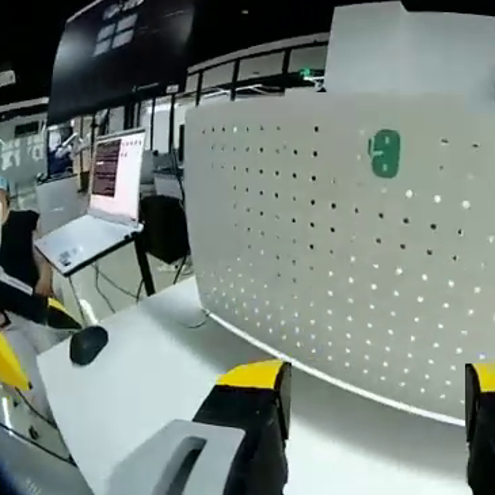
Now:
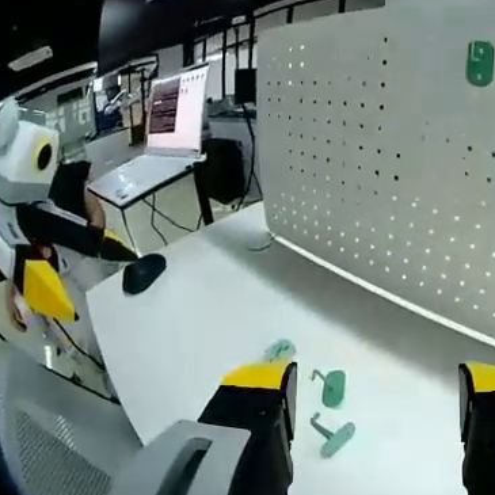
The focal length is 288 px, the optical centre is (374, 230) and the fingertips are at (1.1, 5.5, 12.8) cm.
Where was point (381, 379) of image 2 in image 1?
[315, 455]
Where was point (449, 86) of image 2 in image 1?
[356, 176]
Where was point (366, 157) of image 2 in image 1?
[289, 237]
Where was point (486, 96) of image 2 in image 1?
[393, 184]
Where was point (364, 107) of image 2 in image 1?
[284, 190]
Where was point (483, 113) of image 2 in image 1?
[393, 197]
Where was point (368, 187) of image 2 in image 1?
[291, 266]
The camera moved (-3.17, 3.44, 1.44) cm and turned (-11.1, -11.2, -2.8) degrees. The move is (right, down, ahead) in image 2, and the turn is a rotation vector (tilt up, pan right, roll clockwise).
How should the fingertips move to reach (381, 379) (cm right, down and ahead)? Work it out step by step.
In image 1: (315, 455)
Lens distortion: too large to triangulate
Estimated depth ≈ 28.8 cm
Right of the camera ≈ 0.8 cm
Down from the camera ≈ 16.5 cm
Offset = (right, down, depth) − fingertips = (0.8, 16.5, 28.8) − (1.1, 5.5, 12.8) = (-0.3, 11.0, 16.0) cm
Would closing now pinch that exact spot? no
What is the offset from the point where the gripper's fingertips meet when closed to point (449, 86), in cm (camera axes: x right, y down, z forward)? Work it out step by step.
In image 1: (356, 176)
Lens distortion: too large to triangulate
Estimated depth ≈ 24.4 cm
Right of the camera ≈ 7.2 cm
Down from the camera ≈ -13.9 cm
Offset = (right, down, depth) − fingertips = (7.2, -13.9, 24.4) − (1.1, 5.5, 12.8) = (6.1, -19.4, 11.6) cm
Would closing now pinch that exact spot? no
